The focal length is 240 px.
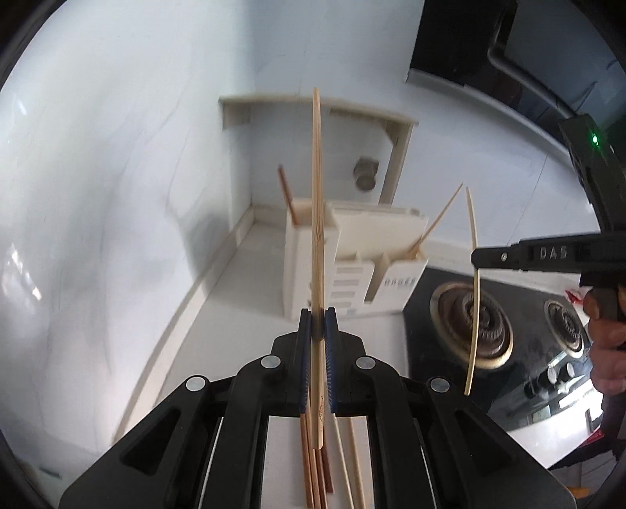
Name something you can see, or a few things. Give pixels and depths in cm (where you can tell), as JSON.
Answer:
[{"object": "bench", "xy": [234, 313], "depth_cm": 36.5}, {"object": "tan chopstick", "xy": [317, 219], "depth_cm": 13.2}, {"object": "loose chopsticks", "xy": [317, 475]}]

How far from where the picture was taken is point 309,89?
0.373 m

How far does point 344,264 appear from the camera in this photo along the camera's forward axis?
306 mm

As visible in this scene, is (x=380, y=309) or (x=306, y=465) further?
(x=380, y=309)

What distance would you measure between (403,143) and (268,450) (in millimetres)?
459

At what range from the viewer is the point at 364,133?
41.7 centimetres

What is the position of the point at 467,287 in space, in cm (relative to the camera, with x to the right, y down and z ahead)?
(33.3, 6.0, 45.1)

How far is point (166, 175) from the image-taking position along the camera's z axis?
0.230 metres

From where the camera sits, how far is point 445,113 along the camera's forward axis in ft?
1.165

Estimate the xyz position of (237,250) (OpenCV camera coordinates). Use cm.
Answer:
(-16.4, -2.1, 48.4)

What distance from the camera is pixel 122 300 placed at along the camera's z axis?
189 millimetres

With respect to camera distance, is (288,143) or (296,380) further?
(288,143)

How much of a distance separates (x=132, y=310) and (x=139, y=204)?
0.382ft

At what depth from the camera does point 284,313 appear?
0.364 meters

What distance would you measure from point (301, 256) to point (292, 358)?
8.37 inches

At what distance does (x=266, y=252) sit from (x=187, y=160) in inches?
10.32

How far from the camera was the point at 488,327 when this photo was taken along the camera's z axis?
355 millimetres

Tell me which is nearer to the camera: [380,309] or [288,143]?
[380,309]
